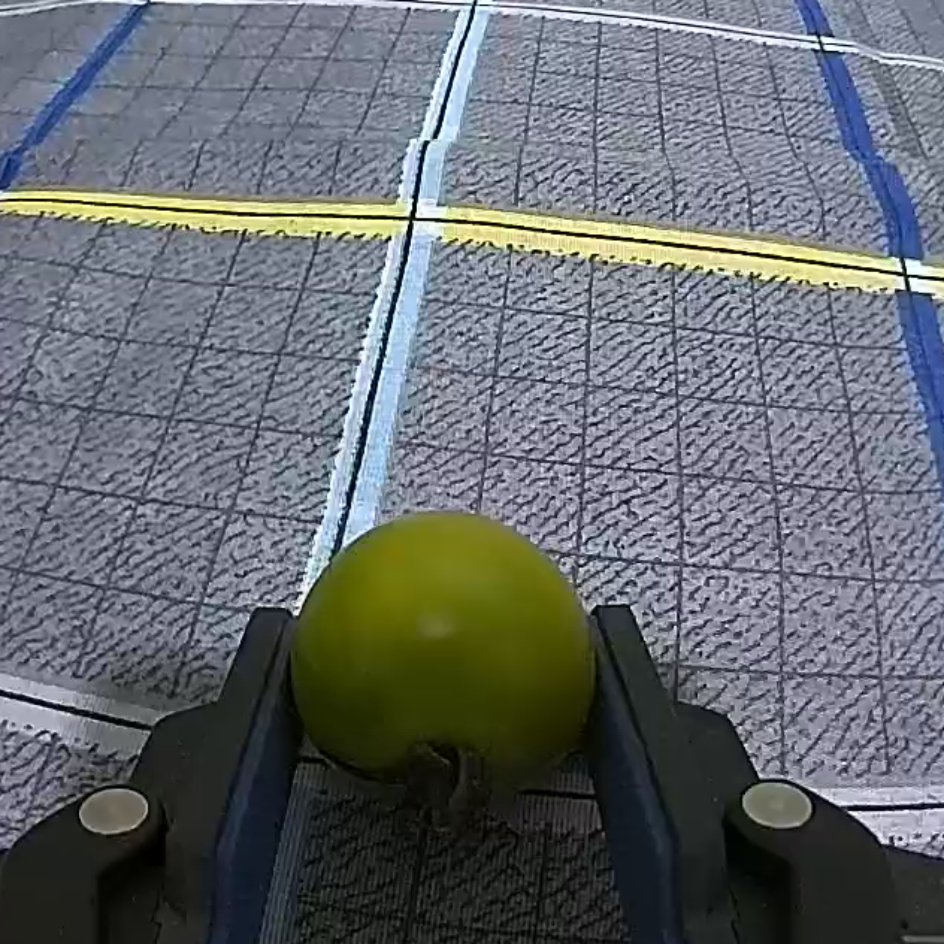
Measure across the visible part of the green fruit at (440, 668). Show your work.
True size ≈ 3.2 cm
Edges: (400, 777), (496, 523)
Apparent size = √((496 − 400)² + (777 − 523)²) = 272 px
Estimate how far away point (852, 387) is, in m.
0.16
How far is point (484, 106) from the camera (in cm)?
21.6
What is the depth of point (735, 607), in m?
0.13
